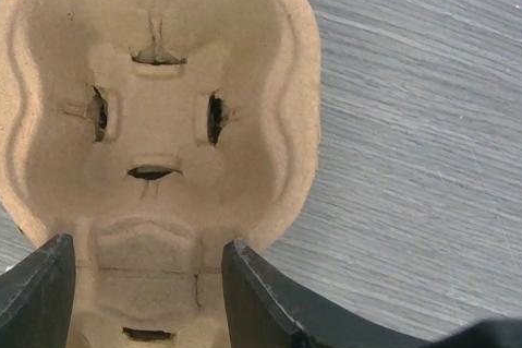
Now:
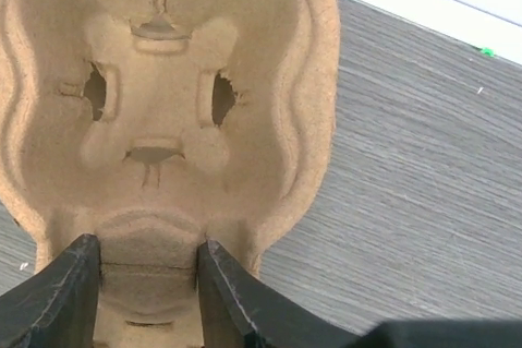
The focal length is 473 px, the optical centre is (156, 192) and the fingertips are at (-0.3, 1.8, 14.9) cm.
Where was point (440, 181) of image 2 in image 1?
[481, 154]
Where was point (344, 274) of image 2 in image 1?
[369, 265]
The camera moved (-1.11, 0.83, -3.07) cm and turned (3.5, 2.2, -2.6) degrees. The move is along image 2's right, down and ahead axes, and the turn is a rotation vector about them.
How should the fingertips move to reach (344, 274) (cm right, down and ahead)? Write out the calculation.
Same point in image 1: (369, 265)
Lens distortion: small
Without the rotation = (369, 265) rotated by (-3.5, -2.2, 2.6) degrees = (346, 303)
Disparity in y = 303 - 274 = 29 px
Pixels from centre = 303 - 192 = 111 px
Depth = (focal length × move down - pixels from centre × move ahead) / disparity = (473 × 0.83 - 111 × (-3.07)) / 29 = (392.59 - (-340.77)) / 29 = 733.36 / 29 = 25.3 cm
Right of the camera = (x - centre x) × depth / focal length = (344 - 156) × 25.3 / 473 = 10.1 cm
Down from the camera = (y - centre y) × depth / focal length = (274 - 192) × 25.3 / 473 = 4.4 cm
From the fingertips = (right, down, depth) - fingertips = (10.1, 4.4, 25.3) - (-0.3, 1.8, 14.9) = (10.4, 2.6, 10.4) cm
Between the fingers? no
